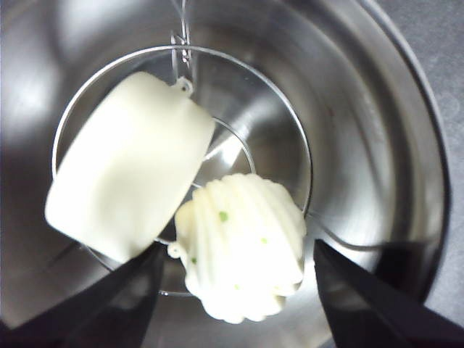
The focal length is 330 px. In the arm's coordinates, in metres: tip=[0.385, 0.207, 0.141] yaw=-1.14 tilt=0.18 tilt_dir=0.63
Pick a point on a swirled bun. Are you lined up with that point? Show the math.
Swirled bun: pixel (243, 246)
Where the gripper would land: (240, 251)
Error right in the picture ≈ 0.001 m
Error up in the picture ≈ 0.005 m
Picture right, in the arm's axes = (cos(yaw), sin(yaw)) = (cos(-1.14), sin(-1.14)) = (0.418, -0.909)
Picture up, in the arm's axes = (-sin(yaw), cos(yaw)) = (0.909, 0.418)
Move = error right * picture right + error up * picture up = 0.001 * (0.418, -0.909) + 0.005 * (0.909, 0.418) = (0.005, 0.001) m
Target = tip + move = (0.385, 0.207) + (0.005, 0.001) = (0.390, 0.208) m
Length of the move = sqrt(0.005^2 + 0.001^2) = 0.005 m
Lined up (within 0.02 m)? 0.005 < 0.02, so yes
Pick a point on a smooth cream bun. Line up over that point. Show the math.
Smooth cream bun: pixel (127, 185)
Where the gripper would land: (240, 251)
Error right in the picture ≈ -0.034 m
Error up in the picture ≈ 0.029 m
Picture right, in the arm's axes = (cos(yaw), sin(yaw)) = (cos(-1.14), sin(-1.14)) = (0.418, -0.909)
Picture up, in the arm's axes = (-sin(yaw), cos(yaw)) = (0.909, 0.418)
Move = error right * picture right + error up * picture up = -0.034 * (0.418, -0.909) + 0.029 * (0.909, 0.418) = (0.012, 0.043) m
Target = tip + move = (0.385, 0.207) + (0.012, 0.043) = (0.397, 0.250) m
Length of the move = sqrt(0.012^2 + 0.043^2) = 0.045 m
Lined up before moving (within 0.02 m)? 0.045 >= 0.02, so no
